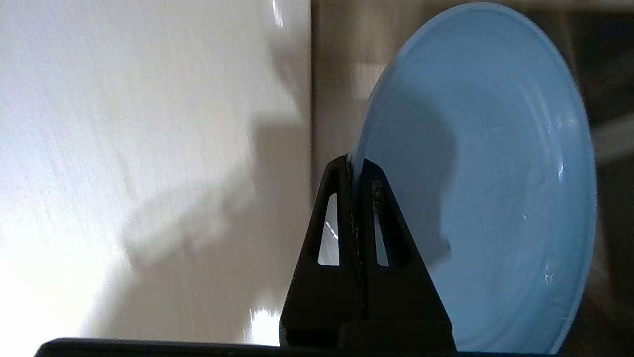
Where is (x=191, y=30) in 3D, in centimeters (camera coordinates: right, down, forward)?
(-11.0, -13.5, 28.3)

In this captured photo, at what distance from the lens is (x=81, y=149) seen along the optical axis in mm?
264

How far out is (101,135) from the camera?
0.266 meters

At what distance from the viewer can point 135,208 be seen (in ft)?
0.873

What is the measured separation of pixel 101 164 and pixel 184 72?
0.340ft

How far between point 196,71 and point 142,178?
0.103 meters

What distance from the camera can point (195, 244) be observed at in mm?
272

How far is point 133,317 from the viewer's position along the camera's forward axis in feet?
0.860

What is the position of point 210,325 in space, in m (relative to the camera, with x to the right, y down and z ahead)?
(-0.088, 0.119, 0.269)

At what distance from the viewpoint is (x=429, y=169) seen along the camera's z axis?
163 millimetres

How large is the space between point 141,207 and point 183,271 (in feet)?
0.210

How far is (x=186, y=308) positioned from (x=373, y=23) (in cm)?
31.6

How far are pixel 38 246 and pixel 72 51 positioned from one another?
163mm

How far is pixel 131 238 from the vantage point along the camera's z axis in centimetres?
26.4

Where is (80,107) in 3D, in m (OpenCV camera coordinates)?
(-0.196, -0.063, 0.266)

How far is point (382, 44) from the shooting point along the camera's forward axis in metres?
0.319

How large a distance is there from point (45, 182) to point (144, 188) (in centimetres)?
7.7

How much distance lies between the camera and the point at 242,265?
0.275 metres
